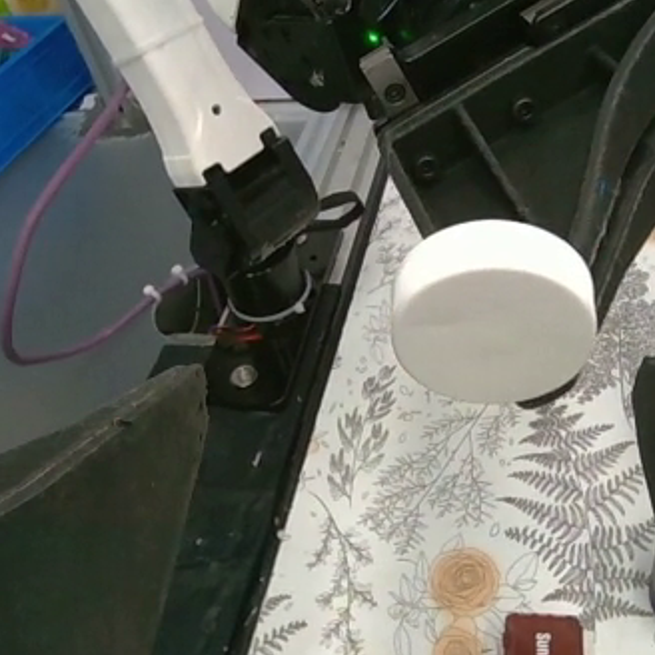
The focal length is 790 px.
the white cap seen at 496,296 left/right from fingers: right: 1.3 cm
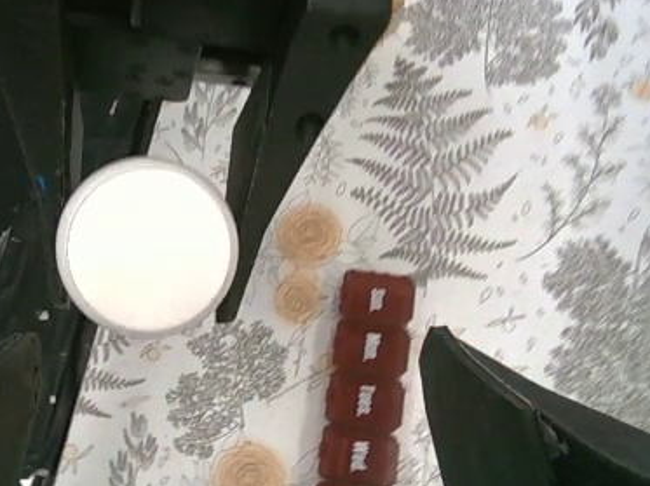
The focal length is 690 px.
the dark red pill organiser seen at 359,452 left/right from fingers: right: 6.3 cm
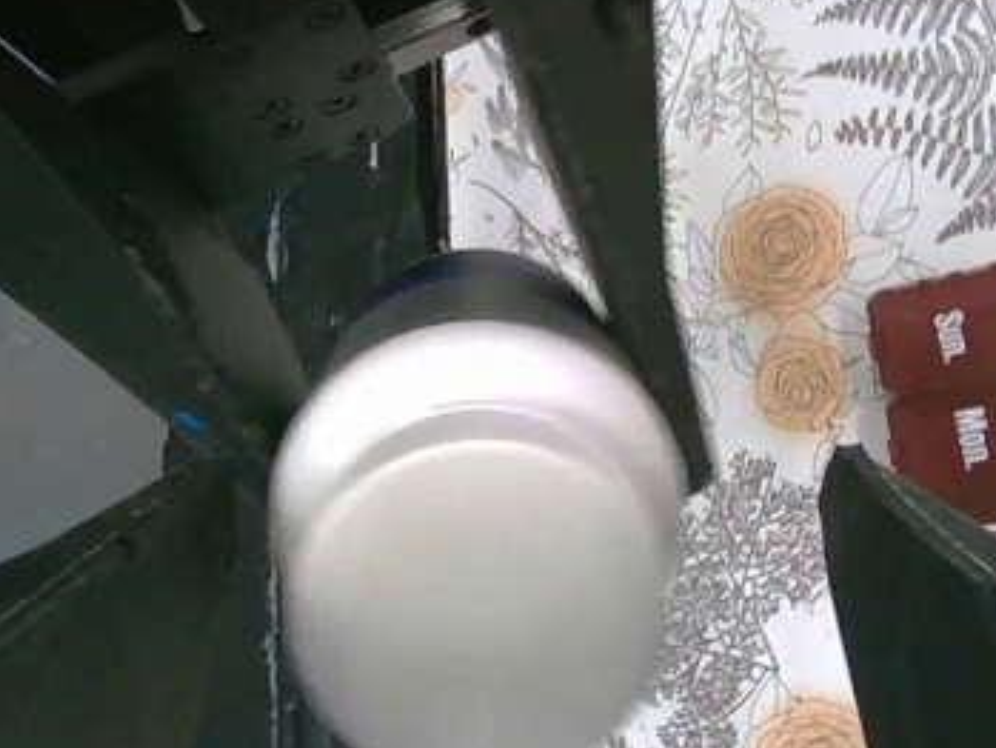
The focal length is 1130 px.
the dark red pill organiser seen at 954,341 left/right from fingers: right: 10.5 cm
